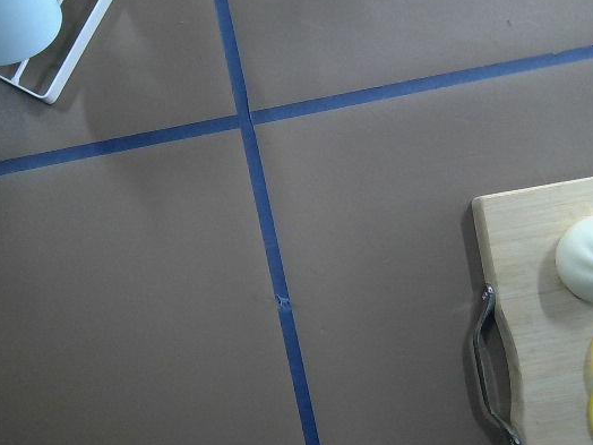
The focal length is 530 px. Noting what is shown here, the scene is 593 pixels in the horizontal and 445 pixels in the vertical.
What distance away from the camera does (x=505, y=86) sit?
39.6 centimetres

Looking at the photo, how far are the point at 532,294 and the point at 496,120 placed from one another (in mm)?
129

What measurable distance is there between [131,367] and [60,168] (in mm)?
150

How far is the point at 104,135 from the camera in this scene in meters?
0.38

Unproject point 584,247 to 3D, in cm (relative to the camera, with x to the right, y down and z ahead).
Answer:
(18.6, 1.6, 34.3)

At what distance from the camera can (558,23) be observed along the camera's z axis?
40.2cm

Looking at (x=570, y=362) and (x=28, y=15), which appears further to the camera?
(x=570, y=362)

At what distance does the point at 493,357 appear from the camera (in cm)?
37.8

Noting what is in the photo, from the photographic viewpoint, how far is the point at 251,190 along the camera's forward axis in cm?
37.9

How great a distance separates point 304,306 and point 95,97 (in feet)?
0.69

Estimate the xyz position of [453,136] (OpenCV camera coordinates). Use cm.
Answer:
(11.5, -6.3, 39.0)

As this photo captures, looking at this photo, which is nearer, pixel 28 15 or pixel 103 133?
pixel 28 15

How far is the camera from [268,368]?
36.9 centimetres

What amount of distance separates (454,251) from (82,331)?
272 millimetres

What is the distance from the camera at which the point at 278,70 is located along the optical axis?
387 mm

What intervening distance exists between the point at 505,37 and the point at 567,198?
0.13 m

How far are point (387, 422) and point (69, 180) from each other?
285mm

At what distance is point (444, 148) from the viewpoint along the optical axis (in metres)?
0.39

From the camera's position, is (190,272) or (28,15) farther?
(190,272)

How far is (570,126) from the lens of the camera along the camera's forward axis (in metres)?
0.40

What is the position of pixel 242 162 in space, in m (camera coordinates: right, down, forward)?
(-0.039, -0.043, 0.380)
